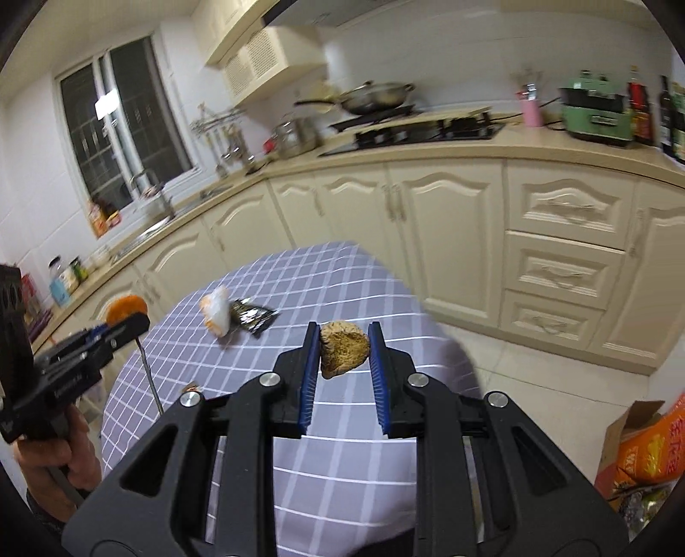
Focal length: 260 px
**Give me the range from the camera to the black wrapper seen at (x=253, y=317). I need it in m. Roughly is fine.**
0.37 m

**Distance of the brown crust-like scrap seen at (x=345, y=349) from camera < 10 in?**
yes

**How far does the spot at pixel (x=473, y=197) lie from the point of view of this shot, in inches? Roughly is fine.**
28 in

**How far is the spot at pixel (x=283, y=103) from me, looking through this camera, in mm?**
1723 mm

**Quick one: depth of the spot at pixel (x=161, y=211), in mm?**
1468 mm

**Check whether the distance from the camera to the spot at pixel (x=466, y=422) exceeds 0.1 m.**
no

